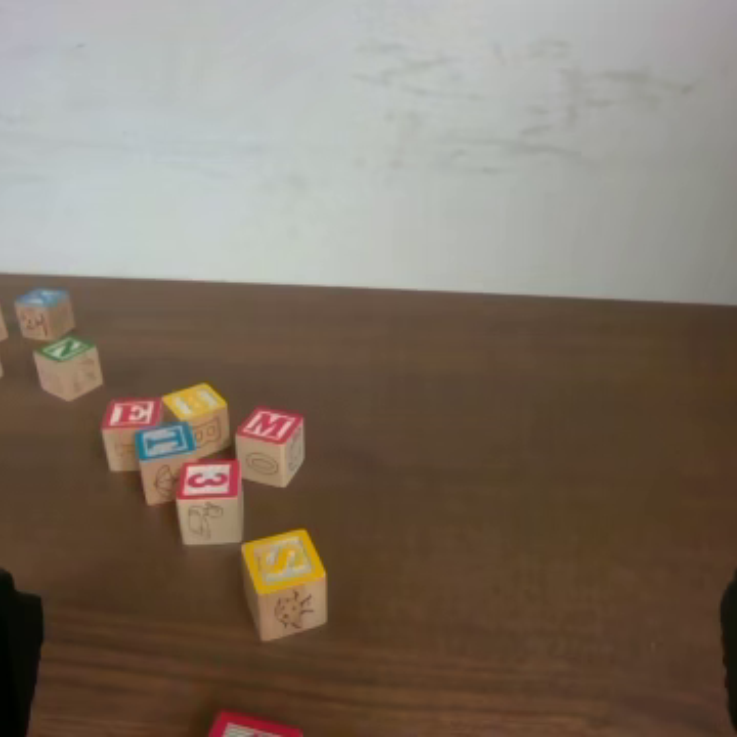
Q: What's the yellow block at (281, 559)'s width?
A: 3.0 centimetres
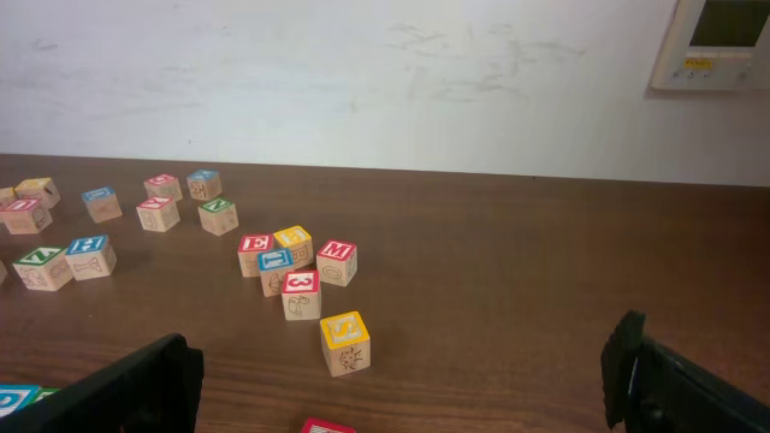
Q: What's the wooden block at (338, 253)'s width?
A: 4.0 centimetres
